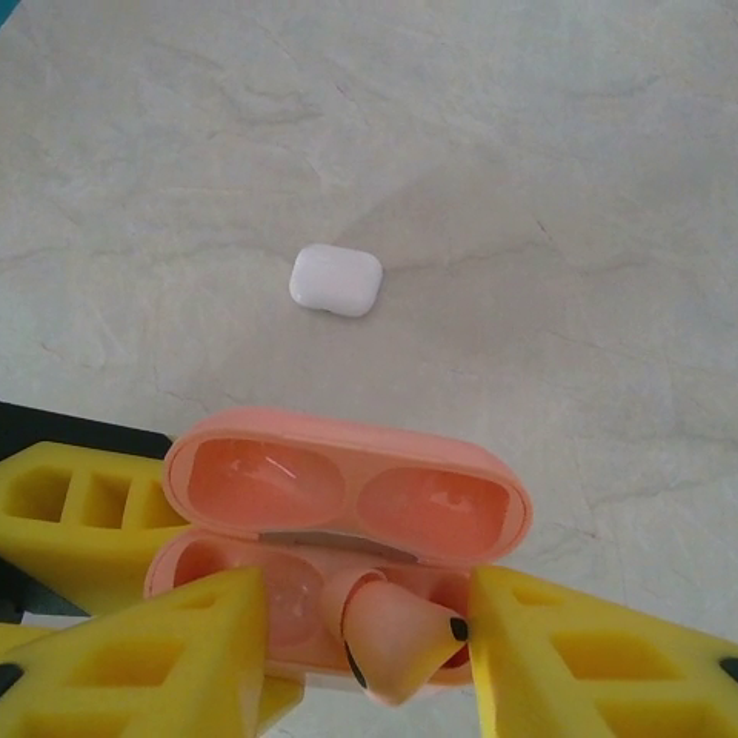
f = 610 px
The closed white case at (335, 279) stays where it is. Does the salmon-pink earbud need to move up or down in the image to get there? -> up
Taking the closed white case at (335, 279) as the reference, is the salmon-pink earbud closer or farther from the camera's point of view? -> closer
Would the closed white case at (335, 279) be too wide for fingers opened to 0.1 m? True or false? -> false
